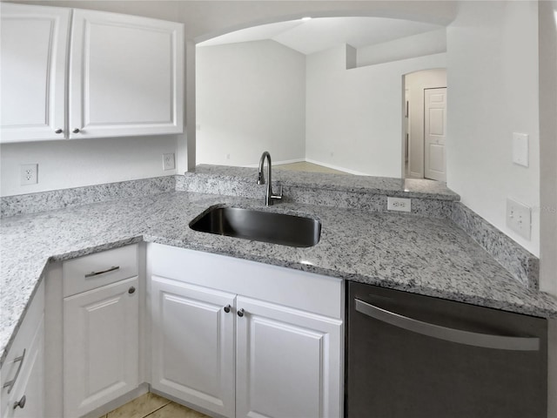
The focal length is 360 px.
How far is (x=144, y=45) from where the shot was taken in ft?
6.14

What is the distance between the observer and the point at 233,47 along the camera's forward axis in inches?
320

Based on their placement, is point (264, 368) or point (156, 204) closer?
point (264, 368)

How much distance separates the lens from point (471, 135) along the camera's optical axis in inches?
60.6

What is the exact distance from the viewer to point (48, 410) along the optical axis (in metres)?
1.41

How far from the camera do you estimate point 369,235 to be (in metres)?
1.55

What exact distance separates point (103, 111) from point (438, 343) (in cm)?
177

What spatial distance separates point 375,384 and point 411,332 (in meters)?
0.23

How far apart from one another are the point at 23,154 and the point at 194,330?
1.27 m

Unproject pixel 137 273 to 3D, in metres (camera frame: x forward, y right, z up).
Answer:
(1.59, -0.63, -0.29)

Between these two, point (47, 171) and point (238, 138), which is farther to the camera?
point (238, 138)

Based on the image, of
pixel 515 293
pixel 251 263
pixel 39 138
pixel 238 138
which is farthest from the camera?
pixel 238 138

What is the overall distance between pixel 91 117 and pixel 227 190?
86 cm

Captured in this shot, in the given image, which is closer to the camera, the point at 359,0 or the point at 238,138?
the point at 359,0

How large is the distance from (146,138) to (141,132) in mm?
367

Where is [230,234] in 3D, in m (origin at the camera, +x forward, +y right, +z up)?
(2.10, -0.28, -0.15)

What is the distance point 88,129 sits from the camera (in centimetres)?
175

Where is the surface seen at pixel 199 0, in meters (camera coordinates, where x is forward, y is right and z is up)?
(2.23, -0.49, 1.29)

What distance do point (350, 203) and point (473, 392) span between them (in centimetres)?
112

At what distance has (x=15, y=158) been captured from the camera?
5.92 feet

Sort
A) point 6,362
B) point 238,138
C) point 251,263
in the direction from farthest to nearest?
point 238,138, point 251,263, point 6,362

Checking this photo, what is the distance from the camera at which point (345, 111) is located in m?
8.39

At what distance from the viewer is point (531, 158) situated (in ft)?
3.42
